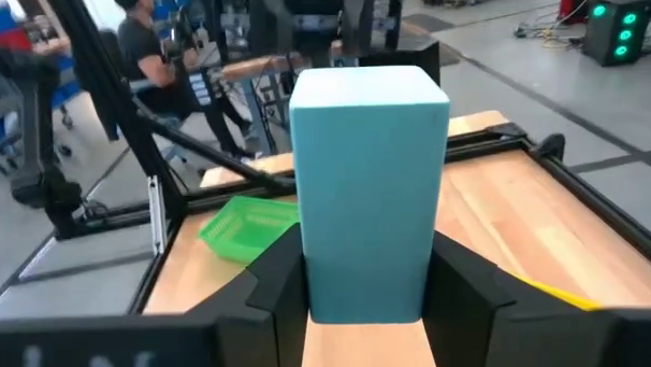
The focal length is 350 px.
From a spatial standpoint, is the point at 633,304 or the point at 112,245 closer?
the point at 633,304

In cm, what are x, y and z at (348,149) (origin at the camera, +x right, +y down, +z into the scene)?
(0.5, -0.7, 7.1)

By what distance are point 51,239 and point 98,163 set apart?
1.053 metres

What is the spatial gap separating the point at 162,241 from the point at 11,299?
6.472 feet

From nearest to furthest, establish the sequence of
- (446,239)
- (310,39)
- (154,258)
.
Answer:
(446,239) < (310,39) < (154,258)

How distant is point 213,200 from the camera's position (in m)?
0.730

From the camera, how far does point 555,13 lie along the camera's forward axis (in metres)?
4.169

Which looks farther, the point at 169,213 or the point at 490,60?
the point at 490,60

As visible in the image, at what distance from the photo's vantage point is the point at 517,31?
4.032 metres

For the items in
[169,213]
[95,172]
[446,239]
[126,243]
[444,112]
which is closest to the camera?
[444,112]

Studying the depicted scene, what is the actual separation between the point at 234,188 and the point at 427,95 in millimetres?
712

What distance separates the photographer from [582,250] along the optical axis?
465 mm

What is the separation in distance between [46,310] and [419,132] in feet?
7.704

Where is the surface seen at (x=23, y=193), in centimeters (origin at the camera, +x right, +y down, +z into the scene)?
(-57.5, 1.8, 65.4)

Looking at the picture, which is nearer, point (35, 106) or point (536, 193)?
point (536, 193)

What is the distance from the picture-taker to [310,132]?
7.0 cm

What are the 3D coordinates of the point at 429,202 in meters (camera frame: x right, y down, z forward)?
(0.023, 0.004, 0.076)

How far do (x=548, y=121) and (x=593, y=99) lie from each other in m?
0.466

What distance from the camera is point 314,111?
68 mm

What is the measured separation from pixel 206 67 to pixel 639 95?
2.831 meters

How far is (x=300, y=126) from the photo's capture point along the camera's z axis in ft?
0.227

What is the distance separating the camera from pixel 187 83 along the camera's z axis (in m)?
1.868

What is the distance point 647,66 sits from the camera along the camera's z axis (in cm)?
265.9
